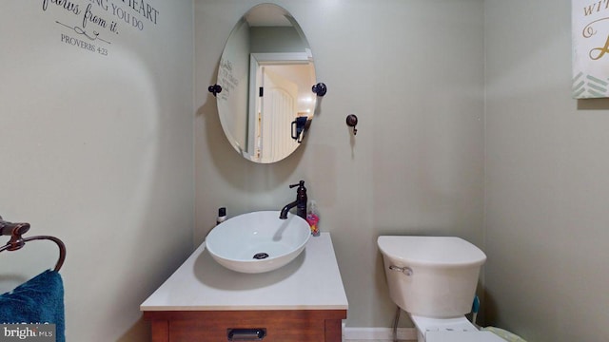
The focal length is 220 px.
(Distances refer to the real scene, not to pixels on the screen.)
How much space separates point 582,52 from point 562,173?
0.44m

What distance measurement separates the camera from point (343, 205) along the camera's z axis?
130cm

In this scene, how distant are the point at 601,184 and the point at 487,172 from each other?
0.50 m

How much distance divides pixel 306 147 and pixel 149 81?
2.60ft

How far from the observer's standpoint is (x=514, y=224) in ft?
3.61

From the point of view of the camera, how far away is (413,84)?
4.19 ft

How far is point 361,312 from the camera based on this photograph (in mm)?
1324

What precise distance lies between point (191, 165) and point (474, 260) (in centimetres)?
152

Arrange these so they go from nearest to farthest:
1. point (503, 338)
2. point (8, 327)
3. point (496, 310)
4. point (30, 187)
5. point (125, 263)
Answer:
1. point (8, 327)
2. point (30, 187)
3. point (125, 263)
4. point (503, 338)
5. point (496, 310)

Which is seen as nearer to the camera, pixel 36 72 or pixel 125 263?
pixel 36 72

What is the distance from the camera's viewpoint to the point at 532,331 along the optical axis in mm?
1004

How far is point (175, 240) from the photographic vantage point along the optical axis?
109 centimetres

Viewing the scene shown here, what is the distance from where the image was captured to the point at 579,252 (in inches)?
32.5

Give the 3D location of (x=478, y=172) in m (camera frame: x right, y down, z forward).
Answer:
(1.01, 0.01, 1.28)

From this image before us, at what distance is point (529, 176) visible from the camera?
3.34 feet

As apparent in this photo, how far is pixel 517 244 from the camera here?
1.08m

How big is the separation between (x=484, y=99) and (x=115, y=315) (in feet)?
6.48

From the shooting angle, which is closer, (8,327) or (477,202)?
(8,327)

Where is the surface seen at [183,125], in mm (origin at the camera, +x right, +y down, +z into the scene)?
(-646, -241, 1172)

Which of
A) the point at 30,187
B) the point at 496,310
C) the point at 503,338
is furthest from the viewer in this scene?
the point at 496,310

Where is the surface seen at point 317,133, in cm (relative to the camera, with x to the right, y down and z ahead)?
(8, -22, 129)

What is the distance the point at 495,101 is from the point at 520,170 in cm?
40

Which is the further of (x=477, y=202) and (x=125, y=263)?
(x=477, y=202)
